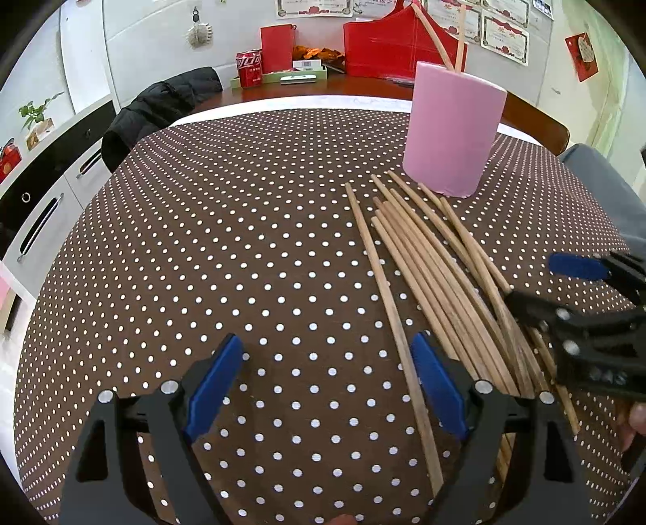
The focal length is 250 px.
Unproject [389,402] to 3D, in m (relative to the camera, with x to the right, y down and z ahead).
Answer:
(0.030, 0.062, 0.103)

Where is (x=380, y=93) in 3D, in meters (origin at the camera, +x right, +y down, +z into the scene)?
(0.127, -0.404, 0.452)

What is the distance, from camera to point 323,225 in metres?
0.172

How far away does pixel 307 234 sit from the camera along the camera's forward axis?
16.6 cm

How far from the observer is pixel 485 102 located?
0.403 ft

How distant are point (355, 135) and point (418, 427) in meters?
0.294

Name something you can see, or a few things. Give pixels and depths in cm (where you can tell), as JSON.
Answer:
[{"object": "pink cup", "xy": [451, 129], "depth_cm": 15.3}, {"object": "black jacket", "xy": [161, 105], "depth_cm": 40.8}, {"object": "red can", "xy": [248, 67], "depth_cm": 47.7}, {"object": "brown dotted tablecloth", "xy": [242, 242], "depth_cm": 16.2}, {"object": "wooden chair", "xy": [532, 125]}]

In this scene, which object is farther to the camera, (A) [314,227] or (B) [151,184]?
(B) [151,184]

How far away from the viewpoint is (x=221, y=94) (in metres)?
0.515

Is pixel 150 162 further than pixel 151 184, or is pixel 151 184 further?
pixel 150 162

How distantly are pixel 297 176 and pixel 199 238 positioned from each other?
10.0 centimetres

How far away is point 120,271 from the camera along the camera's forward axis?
0.147 meters

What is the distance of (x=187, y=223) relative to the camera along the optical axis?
6.88 inches

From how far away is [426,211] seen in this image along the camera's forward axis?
0.580 feet

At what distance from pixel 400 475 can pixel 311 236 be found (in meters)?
0.149

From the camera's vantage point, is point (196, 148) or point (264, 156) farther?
point (196, 148)

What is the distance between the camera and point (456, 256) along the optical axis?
0.513 ft

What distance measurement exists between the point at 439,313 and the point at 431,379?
4.9cm
